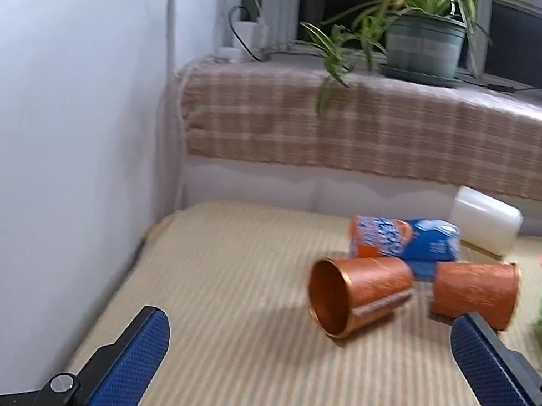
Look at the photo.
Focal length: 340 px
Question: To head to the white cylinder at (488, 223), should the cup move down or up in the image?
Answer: up

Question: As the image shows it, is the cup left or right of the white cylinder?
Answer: left

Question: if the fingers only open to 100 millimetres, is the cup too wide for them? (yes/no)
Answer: no

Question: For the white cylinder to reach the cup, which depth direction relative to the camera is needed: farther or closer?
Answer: closer

